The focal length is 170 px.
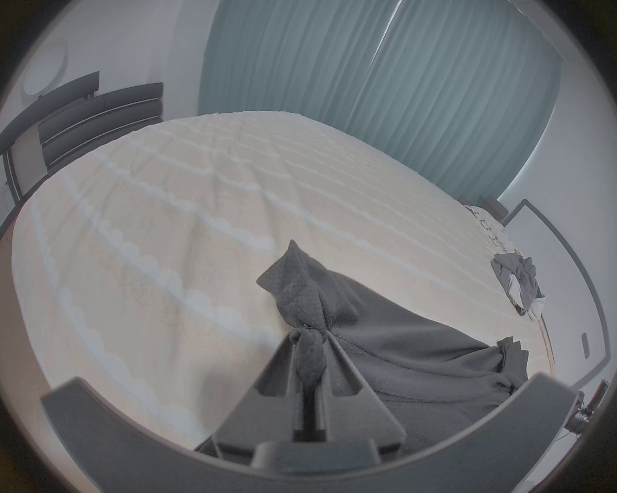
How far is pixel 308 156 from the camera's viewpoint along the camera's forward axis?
1.220 ft

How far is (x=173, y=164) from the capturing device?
7.93 inches

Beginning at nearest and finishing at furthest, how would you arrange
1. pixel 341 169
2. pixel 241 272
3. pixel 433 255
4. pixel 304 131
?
pixel 241 272, pixel 433 255, pixel 341 169, pixel 304 131

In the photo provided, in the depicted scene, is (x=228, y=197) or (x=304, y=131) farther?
(x=304, y=131)

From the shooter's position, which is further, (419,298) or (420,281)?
(420,281)

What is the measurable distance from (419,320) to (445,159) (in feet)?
5.44

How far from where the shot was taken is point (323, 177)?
1.034ft

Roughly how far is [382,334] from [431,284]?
0.15 meters

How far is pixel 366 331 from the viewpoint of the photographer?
0.13 m

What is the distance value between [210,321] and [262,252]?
0.252 ft

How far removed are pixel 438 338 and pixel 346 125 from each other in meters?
1.56

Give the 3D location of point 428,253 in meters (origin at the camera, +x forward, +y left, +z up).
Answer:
(0.266, -0.223, -0.013)

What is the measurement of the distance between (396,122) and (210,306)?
63.89 inches

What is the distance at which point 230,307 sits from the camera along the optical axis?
4.53 inches

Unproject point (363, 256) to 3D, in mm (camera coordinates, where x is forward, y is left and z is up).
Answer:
(202, -71, -13)

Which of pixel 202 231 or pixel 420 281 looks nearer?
pixel 202 231

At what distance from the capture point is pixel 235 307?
11.7 centimetres

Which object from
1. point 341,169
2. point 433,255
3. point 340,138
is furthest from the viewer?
point 340,138

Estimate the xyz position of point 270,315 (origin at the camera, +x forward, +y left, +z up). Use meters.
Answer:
(0.122, 0.029, -0.054)

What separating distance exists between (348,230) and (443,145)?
1.59 meters

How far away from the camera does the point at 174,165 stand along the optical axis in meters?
0.20

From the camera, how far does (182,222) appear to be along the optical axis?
0.470 ft

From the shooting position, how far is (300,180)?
10.84 inches
